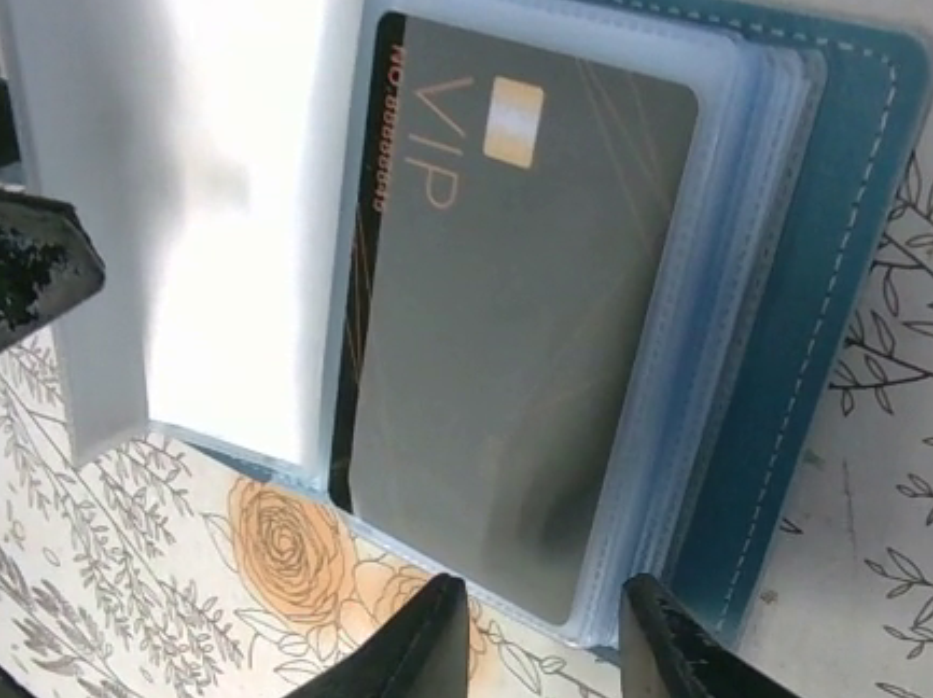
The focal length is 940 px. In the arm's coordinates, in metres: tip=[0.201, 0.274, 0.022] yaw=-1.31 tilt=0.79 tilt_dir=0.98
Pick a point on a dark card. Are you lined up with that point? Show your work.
Dark card: pixel (528, 141)
Going straight down, the gripper lands at: (556, 586)
Offset right in the picture ≈ -0.003 m
Offset up in the picture ≈ 0.068 m
Picture right, in the arm's axes = (cos(yaw), sin(yaw)) = (cos(-1.31), sin(-1.31)) = (0.258, -0.966)
Picture up, in the arm's axes = (-sin(yaw), cos(yaw)) = (0.966, 0.258)
Move = offset right × picture right + offset up × picture up = -0.003 × (0.258, -0.966) + 0.068 × (0.966, 0.258) = (0.065, 0.020) m
New position = tip + move = (0.201, 0.274) + (0.065, 0.020) = (0.266, 0.294) m
Distance to move = √(0.065² + 0.020²) = 0.068 m
Lined up (within 0.02 m)? 0.068 ≥ 0.02, so no
